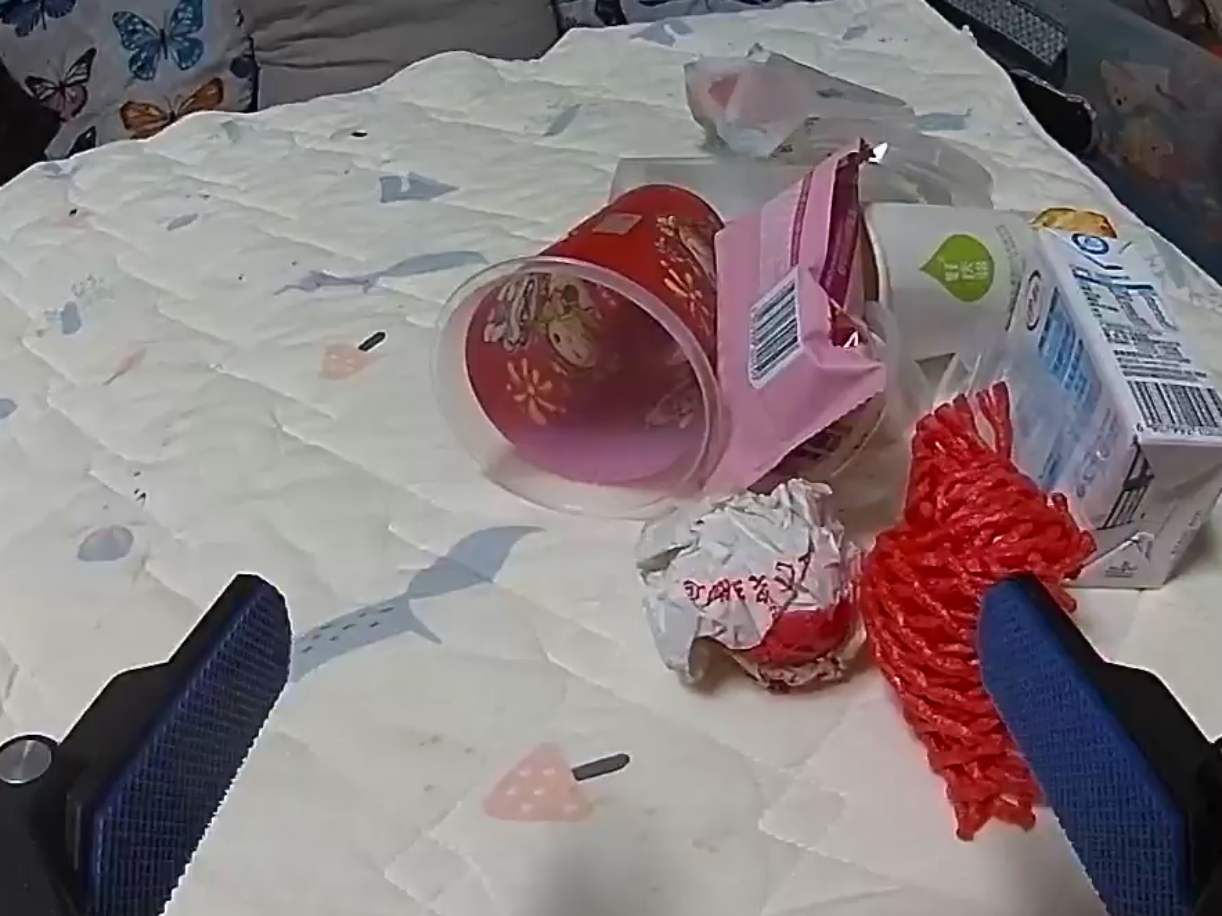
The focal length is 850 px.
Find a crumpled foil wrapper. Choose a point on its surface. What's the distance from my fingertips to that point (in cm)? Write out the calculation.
Where the fingertips would meet: at (623, 564), depth ≈ 13.1 cm
Crumpled foil wrapper: at (754, 592), depth ≈ 19.5 cm
Ahead = object depth - fingertip depth = 19.5 - 13.1 = 6.4 cm
Right of the fingertips ≈ 3.1 cm
Down from the fingertips ≈ 2.5 cm
Distance = sqrt(ahead^2 + right^2 + down^2) = sqrt(6.4^2 + 3.1^2 + 2.5^2) = 7.5 cm
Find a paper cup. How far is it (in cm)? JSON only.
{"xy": [948, 267], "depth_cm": 27.4}
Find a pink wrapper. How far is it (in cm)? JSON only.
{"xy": [796, 316], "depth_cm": 22.9}
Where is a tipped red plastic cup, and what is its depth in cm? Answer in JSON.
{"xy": [602, 357], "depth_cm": 30.4}
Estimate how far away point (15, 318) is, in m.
0.41
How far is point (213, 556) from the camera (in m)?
0.26
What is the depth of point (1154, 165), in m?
0.97
